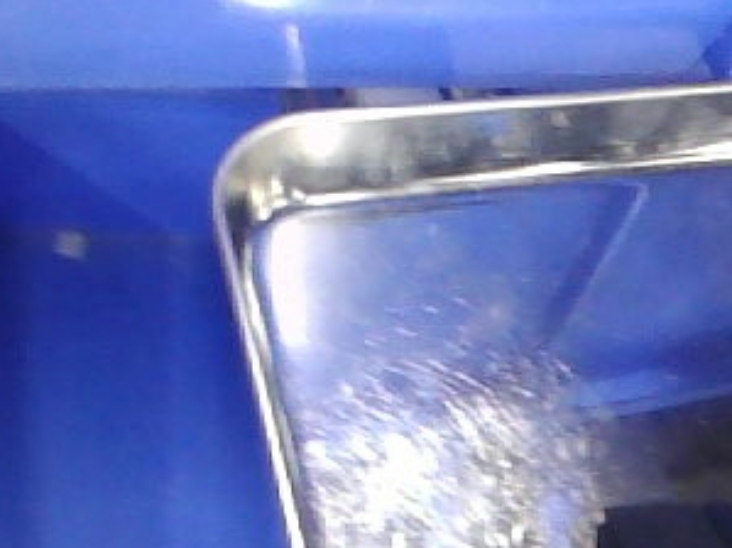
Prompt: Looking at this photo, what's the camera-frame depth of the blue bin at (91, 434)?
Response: 80.2 cm

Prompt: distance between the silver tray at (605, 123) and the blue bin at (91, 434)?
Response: 55.8 cm

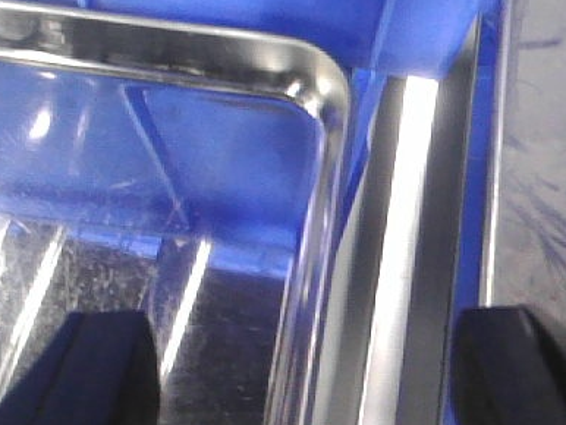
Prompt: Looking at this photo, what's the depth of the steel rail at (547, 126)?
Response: 22.1 cm

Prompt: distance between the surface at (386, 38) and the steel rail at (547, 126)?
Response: 5.9 cm

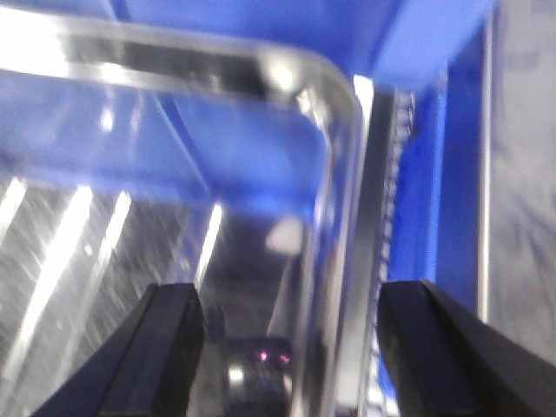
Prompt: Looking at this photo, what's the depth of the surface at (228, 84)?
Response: 18.4 cm

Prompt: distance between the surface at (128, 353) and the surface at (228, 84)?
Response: 12.6 cm

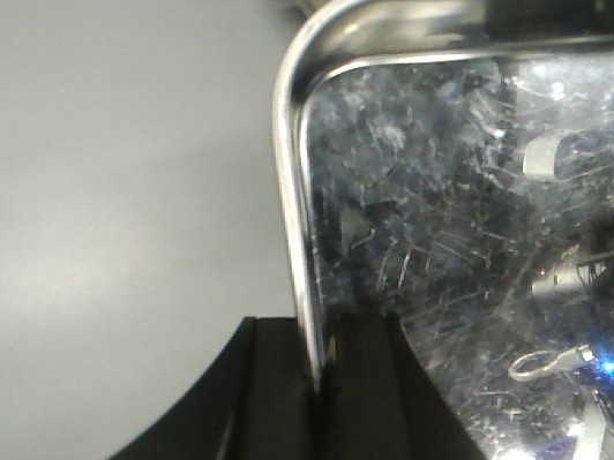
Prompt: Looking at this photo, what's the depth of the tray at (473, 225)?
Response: 15.5 cm

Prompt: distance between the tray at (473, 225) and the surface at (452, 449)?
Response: 8.8 cm

